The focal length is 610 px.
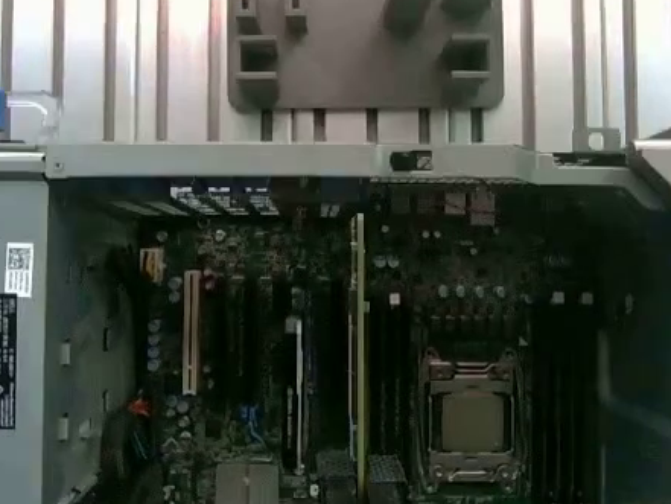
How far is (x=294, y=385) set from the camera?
35.9 centimetres

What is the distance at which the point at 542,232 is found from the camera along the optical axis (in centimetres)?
43.9

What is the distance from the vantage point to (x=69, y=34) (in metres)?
0.450

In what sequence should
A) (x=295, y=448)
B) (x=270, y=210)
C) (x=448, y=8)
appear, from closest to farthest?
(x=295, y=448), (x=270, y=210), (x=448, y=8)

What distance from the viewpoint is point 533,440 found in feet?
1.413

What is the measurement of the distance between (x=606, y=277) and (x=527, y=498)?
0.166 m

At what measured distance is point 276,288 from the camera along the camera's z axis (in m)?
0.429

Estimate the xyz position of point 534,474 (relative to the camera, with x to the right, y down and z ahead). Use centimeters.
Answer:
(14.1, 15.8, 42.9)

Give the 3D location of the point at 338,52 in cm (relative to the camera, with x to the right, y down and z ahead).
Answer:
(0.2, -15.0, 45.2)

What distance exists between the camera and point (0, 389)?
0.279 meters

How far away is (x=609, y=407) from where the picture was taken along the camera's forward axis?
42.0 centimetres

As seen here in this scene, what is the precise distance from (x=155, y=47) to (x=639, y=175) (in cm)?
34.5

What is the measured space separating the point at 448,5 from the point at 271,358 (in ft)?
0.958

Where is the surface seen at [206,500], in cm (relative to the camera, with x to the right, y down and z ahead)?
(-9.1, 17.5, 42.2)

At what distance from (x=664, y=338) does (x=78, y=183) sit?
13.22 inches

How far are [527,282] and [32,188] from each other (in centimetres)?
32.5

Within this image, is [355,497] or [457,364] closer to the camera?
[355,497]

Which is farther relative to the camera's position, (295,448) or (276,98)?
(276,98)

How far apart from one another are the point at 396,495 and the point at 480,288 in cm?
30.1

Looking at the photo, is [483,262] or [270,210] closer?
[270,210]

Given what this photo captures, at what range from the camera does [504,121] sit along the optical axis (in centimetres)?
46.1

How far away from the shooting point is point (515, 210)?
0.437 meters

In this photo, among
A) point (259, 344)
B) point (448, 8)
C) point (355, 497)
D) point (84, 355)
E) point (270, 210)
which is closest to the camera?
point (355, 497)
